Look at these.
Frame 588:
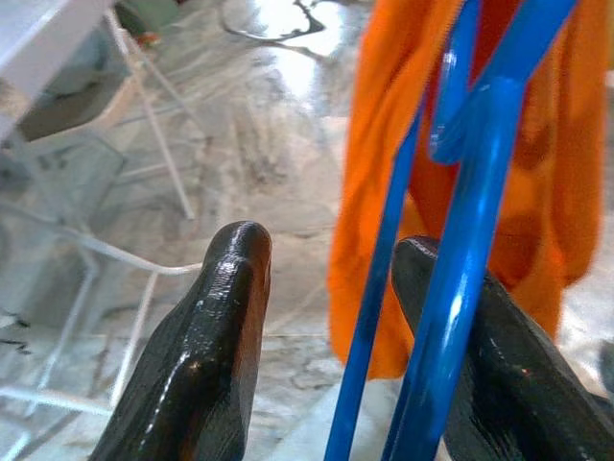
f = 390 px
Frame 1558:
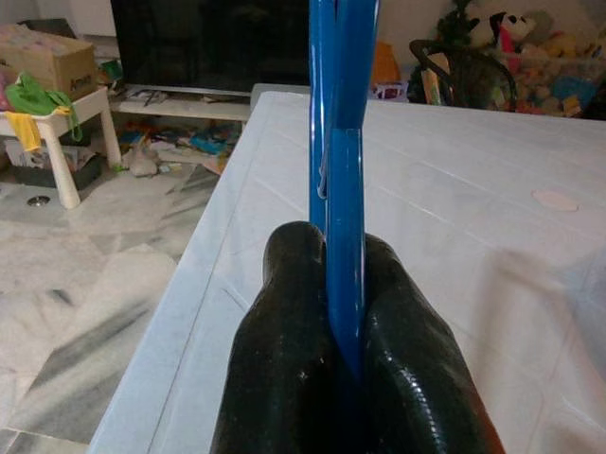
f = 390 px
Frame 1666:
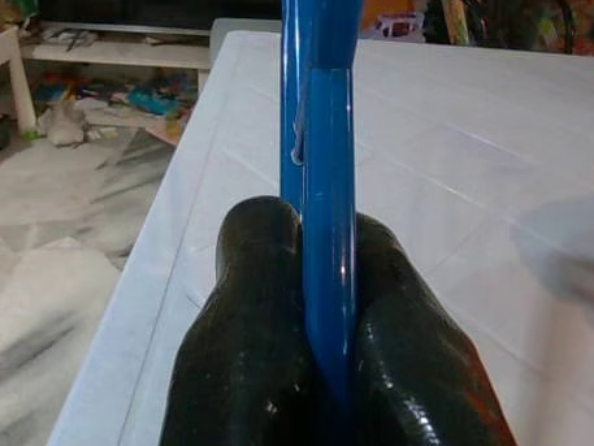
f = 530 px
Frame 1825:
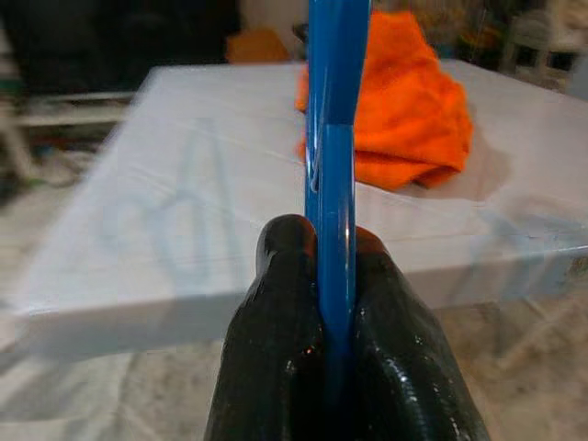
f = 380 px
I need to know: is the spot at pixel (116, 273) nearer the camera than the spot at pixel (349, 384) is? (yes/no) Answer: No.
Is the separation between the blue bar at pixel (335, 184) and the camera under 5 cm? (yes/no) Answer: No.
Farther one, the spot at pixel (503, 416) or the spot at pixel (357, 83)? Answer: spot at pixel (503, 416)
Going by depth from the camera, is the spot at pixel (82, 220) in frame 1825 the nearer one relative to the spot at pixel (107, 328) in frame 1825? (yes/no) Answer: No.
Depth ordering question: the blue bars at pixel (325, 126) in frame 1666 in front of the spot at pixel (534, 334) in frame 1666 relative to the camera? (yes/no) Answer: Yes.
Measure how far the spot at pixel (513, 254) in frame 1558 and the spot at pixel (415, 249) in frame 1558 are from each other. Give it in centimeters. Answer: 9.0
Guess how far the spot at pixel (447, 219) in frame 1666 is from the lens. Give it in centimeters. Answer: 37.6
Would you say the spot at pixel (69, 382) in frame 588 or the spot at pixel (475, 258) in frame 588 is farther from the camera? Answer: spot at pixel (69, 382) in frame 588
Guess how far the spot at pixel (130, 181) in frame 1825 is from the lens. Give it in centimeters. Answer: 35.5
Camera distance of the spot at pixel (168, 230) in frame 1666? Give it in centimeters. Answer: 33.3
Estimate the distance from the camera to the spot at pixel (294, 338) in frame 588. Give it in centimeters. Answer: 91.0
